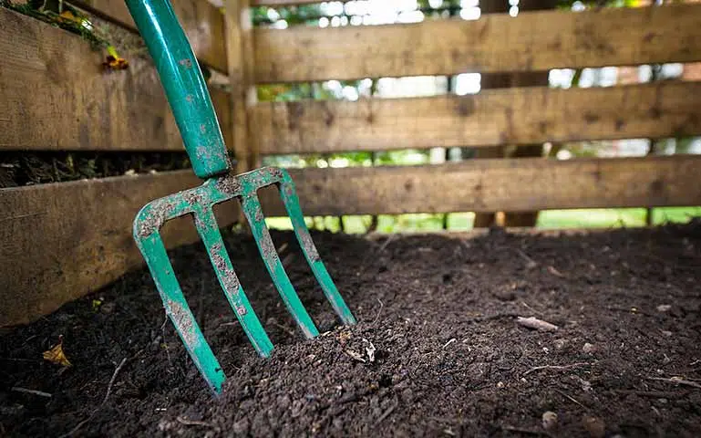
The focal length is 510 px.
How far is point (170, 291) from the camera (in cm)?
55.1
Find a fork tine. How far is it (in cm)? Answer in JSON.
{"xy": [180, 311], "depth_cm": 55.4}
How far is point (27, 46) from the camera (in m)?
0.598
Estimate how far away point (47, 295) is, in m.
0.627
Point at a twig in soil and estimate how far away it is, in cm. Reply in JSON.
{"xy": [558, 367], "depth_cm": 60.7}
